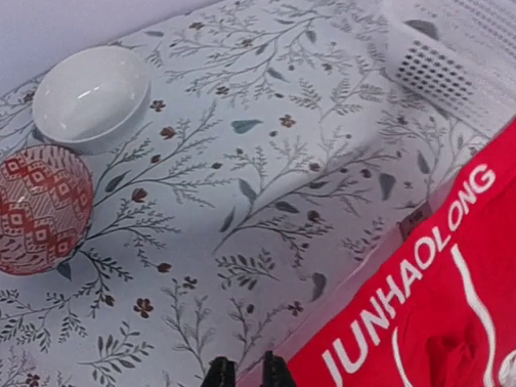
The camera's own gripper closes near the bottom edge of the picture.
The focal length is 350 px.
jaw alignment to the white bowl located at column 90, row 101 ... left by 6.6 inches / up by 1.2 inches
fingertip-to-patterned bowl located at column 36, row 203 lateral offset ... left by 8.1 inches
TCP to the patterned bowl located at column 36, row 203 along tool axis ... 7.8 inches
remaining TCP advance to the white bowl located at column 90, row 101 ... 11.0 inches
